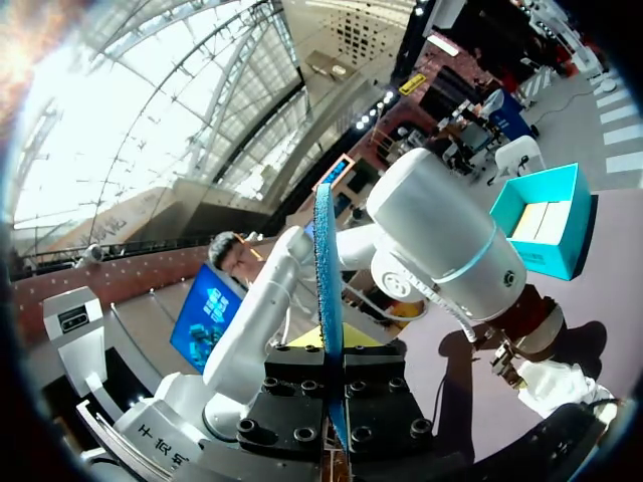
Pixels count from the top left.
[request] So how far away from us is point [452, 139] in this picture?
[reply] 10.4 feet
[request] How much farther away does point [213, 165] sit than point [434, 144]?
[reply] 3.7 feet
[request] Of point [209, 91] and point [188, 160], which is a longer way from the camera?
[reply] point [188, 160]
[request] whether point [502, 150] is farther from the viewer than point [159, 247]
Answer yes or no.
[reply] no
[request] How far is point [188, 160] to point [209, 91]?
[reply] 5.4 feet
